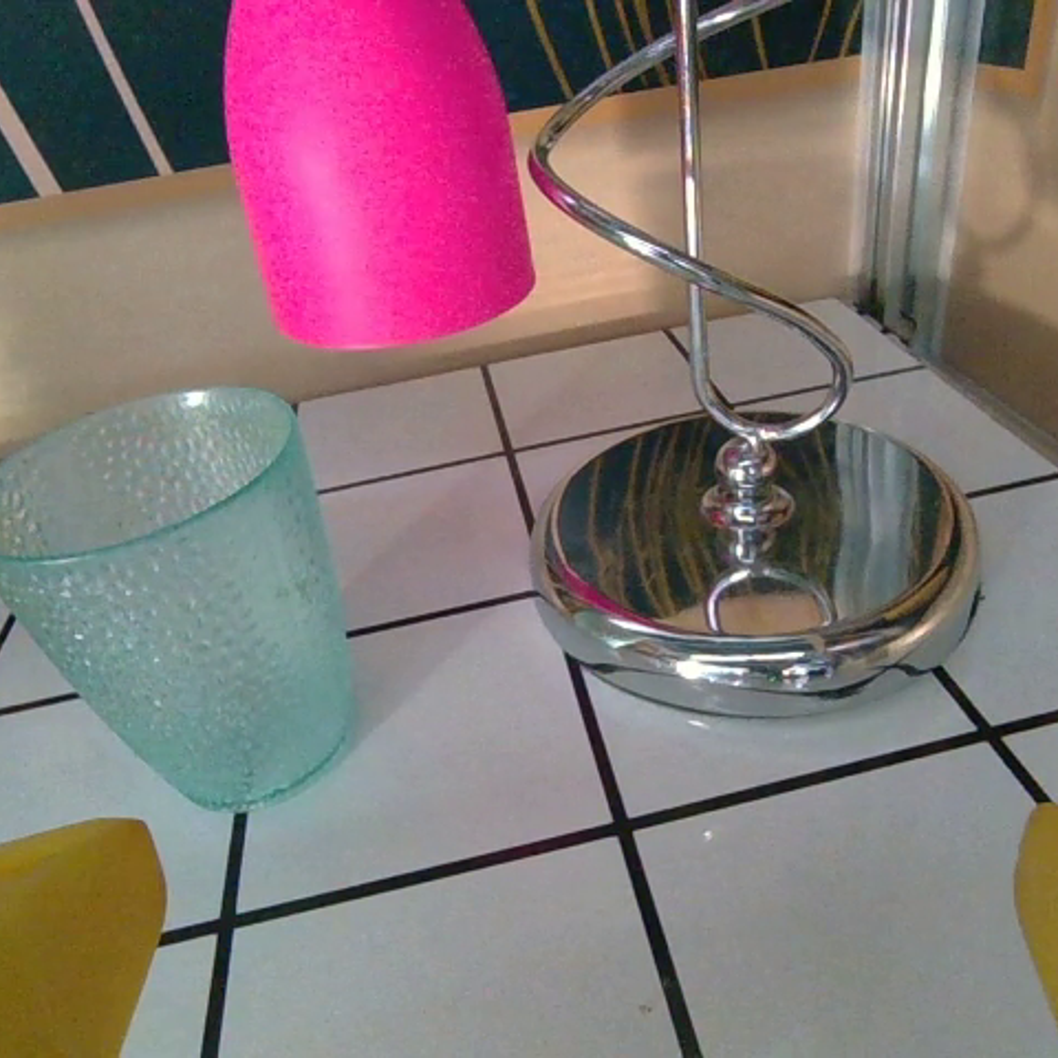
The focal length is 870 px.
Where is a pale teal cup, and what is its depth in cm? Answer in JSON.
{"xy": [168, 598], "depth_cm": 18.3}
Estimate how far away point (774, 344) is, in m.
0.444
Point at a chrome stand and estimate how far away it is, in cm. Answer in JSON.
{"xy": [750, 554], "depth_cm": 28.3}
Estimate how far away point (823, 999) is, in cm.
18.0
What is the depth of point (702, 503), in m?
0.299
